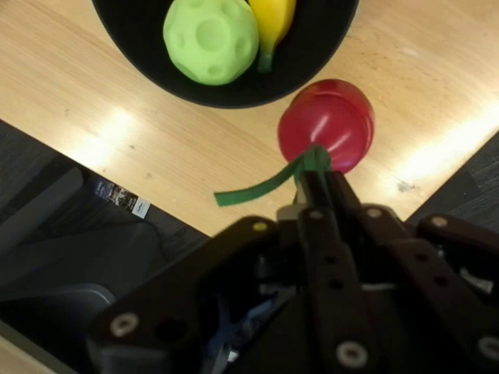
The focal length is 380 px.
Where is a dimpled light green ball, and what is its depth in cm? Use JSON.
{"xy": [210, 27], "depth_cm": 23.4}
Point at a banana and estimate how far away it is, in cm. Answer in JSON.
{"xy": [277, 21], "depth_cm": 26.1}
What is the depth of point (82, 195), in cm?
146.6
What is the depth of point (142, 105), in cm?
34.1
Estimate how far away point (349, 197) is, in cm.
14.3
